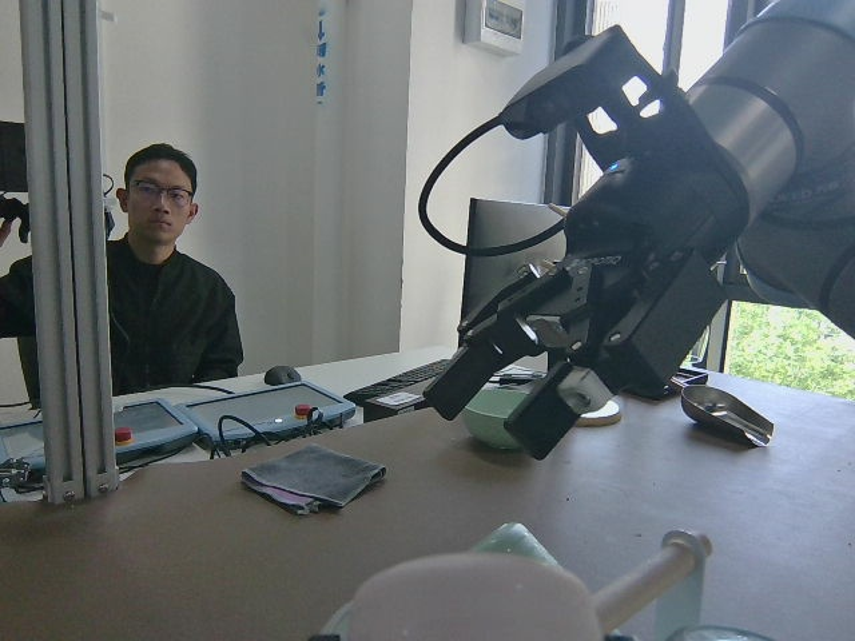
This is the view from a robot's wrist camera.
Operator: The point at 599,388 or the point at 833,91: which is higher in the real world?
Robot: The point at 833,91 is higher.
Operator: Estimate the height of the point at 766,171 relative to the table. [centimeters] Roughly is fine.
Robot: Its height is 34 centimetres.
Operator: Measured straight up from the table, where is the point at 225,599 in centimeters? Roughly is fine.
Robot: Its height is 0 centimetres.
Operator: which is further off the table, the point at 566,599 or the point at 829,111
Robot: It's the point at 829,111.
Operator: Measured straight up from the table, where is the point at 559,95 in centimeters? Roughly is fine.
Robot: It's 37 centimetres up.
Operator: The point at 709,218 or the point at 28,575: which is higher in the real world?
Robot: The point at 709,218 is higher.
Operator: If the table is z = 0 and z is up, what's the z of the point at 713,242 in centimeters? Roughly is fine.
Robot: Its height is 30 centimetres.
